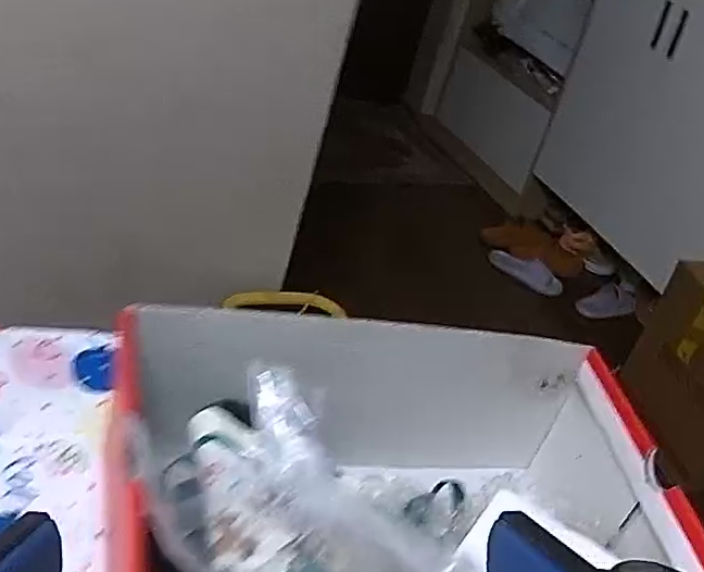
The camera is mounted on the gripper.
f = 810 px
farther target (the spot at pixel (x=304, y=505), the spot at pixel (x=593, y=331)): the spot at pixel (x=593, y=331)
measured depth of the spot at pixel (x=469, y=255): 243 cm
the spot at pixel (x=492, y=57) camera range: 285 cm
straight-line distance the spot at pixel (x=492, y=57) to the spot at pixel (x=397, y=461): 257 cm
3D distance between the spot at pixel (x=593, y=331) and the spot at pixel (x=489, y=141): 89 cm
camera depth of the spot at pixel (x=97, y=63): 110 cm
distant one of the spot at pixel (x=397, y=461), the spot at pixel (x=489, y=141): the spot at pixel (x=489, y=141)
3D distance between the spot at pixel (x=469, y=255) and the spot at pixel (x=304, y=505): 214 cm
